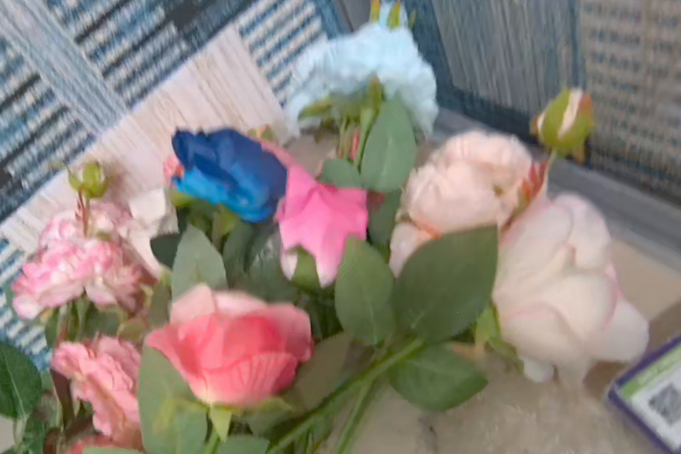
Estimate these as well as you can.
Suppose a robot drags the pink bloom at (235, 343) a little to the right. Relative to the image, is that toward the centre or away from the centre?
Toward the centre.
If the pink bloom were knocked straight sideways toward the farther of the photo's left and right edges, which edge would it head for, right or left?
Right.
